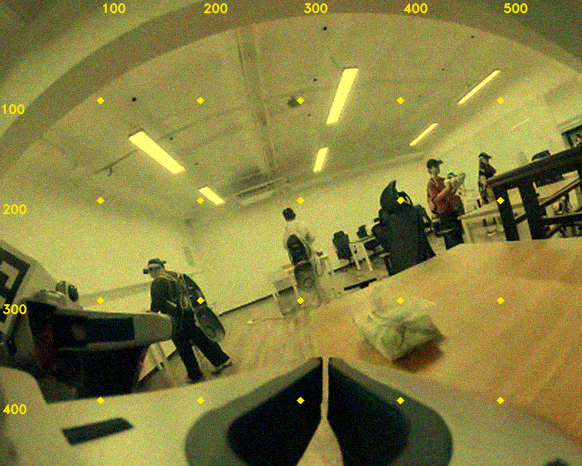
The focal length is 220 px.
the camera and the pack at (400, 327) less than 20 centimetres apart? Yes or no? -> no
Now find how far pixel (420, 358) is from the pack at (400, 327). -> ~7 centimetres
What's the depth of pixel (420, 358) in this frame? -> ~29 centimetres
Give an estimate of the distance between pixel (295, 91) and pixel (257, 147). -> ~149 centimetres
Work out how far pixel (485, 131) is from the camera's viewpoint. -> ~372 centimetres
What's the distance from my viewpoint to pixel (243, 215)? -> ~597 centimetres
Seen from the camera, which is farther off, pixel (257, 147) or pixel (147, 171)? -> pixel (257, 147)
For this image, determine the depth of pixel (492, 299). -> ~33 centimetres
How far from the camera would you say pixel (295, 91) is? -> ~341 centimetres
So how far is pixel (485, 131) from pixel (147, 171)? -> ~730 centimetres
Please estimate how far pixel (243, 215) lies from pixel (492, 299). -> ~594 centimetres
